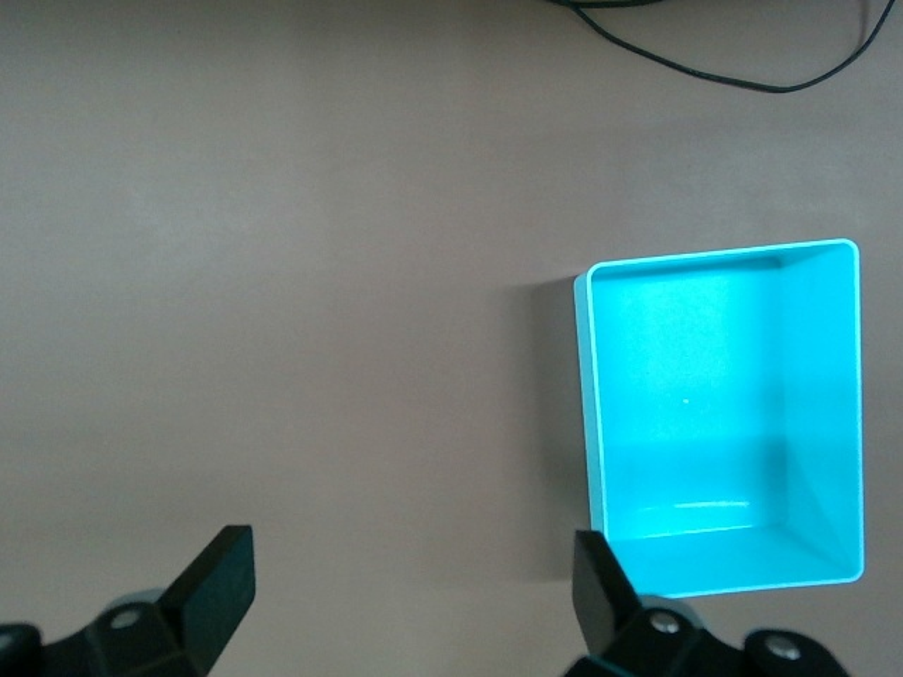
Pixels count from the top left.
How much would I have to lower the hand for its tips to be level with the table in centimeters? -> 42.5
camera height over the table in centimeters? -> 58.2
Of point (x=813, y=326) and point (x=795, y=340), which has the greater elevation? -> point (x=813, y=326)
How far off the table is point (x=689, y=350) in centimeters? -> 0.0
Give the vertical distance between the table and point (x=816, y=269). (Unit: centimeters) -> 5.1
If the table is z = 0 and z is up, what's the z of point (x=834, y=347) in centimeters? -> 6.9
